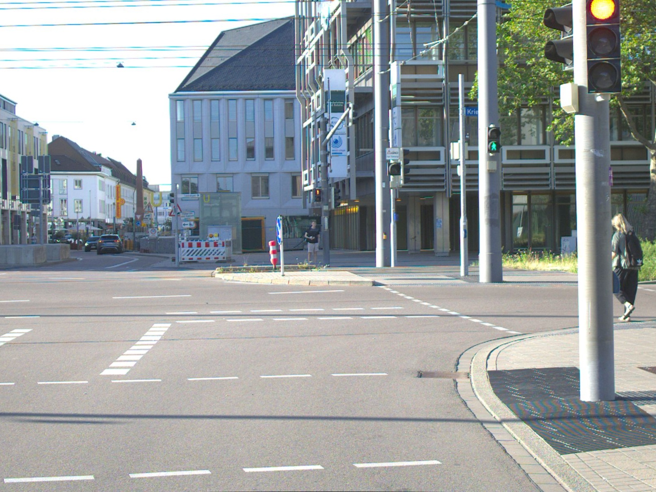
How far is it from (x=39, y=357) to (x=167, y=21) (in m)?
22.6

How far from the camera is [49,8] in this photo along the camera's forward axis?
33.8 meters

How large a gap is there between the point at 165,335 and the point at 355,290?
9.34 meters

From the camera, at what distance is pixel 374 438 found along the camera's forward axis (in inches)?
383

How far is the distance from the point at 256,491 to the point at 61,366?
23.0ft

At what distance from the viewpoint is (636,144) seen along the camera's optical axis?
6766 cm

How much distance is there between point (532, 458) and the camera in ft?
29.5

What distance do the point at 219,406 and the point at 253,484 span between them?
336 centimetres

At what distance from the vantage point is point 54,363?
14.7m

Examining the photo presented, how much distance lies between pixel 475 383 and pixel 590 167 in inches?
2155

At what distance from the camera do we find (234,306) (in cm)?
2391

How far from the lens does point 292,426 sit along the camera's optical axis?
10.4 meters

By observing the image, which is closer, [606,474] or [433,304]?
[606,474]

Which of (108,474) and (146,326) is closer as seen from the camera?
(108,474)

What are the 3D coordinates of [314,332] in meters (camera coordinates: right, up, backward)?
(-0.18, -1.15, -18.77)

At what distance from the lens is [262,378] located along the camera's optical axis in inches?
523

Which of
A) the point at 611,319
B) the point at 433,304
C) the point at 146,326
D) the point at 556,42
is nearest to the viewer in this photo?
the point at 146,326

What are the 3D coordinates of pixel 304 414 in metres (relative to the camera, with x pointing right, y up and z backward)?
(-0.18, -1.30, -10.90)

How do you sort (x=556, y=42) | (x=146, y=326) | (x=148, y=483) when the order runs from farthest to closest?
1. (x=556, y=42)
2. (x=146, y=326)
3. (x=148, y=483)

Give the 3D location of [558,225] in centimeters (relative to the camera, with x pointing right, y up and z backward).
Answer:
(1237, 109, -7553)

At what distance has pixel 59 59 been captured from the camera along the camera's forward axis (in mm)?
36567

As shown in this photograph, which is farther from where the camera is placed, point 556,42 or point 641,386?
point 556,42

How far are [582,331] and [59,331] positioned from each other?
7067 millimetres
